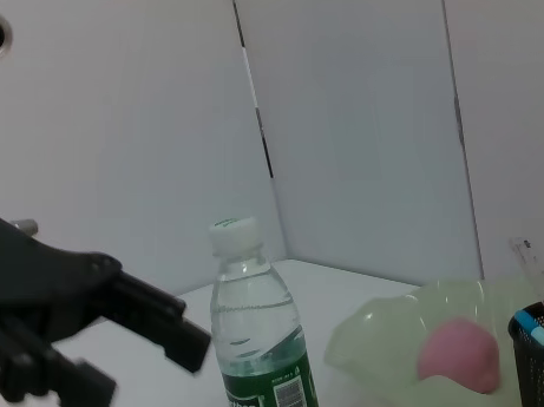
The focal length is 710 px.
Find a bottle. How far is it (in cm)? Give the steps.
Position in the image: (259, 337)
Edges: (218, 360), (303, 340)
Apparent size = √((303 - 218)² + (360 - 340)²) = 87 px
Physical size ≈ 5.7 cm
Distance = focal length × physical size / apparent size = 710 × 5.7 / 87 = 46.5 cm
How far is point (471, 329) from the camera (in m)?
0.548
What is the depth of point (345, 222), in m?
0.933
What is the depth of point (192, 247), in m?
1.005
